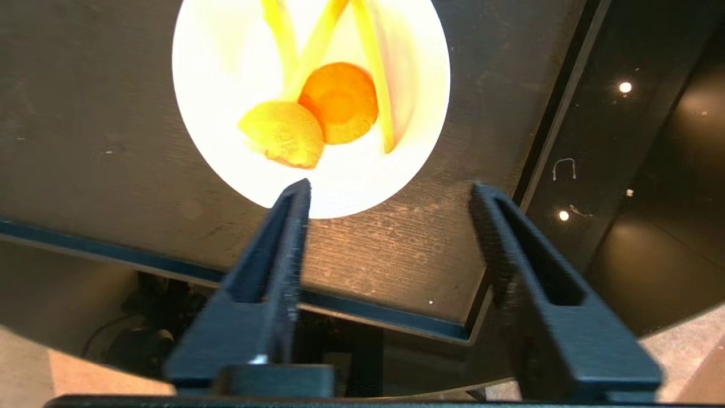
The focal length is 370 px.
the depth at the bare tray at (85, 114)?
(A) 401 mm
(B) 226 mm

(B)

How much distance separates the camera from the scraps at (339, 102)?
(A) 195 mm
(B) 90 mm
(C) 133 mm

(A)

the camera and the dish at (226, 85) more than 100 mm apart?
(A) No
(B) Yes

(B)

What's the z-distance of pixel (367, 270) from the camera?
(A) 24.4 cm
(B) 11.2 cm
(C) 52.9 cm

(A)

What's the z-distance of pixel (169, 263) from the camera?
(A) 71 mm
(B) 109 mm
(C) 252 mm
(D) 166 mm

(C)

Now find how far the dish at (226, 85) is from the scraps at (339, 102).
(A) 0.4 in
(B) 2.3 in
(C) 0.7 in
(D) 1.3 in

(B)

